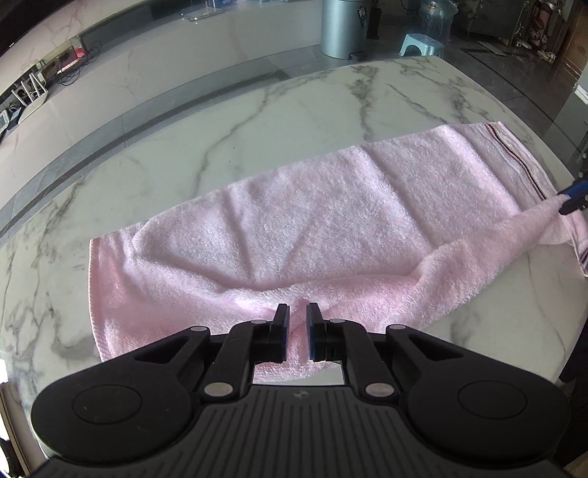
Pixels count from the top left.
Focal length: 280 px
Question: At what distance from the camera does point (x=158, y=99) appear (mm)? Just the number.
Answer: 967

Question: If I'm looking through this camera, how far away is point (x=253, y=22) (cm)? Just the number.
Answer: 92.2

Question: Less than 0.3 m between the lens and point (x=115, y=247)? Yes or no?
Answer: Yes.

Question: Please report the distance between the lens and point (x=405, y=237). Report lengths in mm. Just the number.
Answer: 250

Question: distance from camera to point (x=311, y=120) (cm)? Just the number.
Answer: 32.2

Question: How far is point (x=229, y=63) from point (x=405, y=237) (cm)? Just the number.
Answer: 124.0

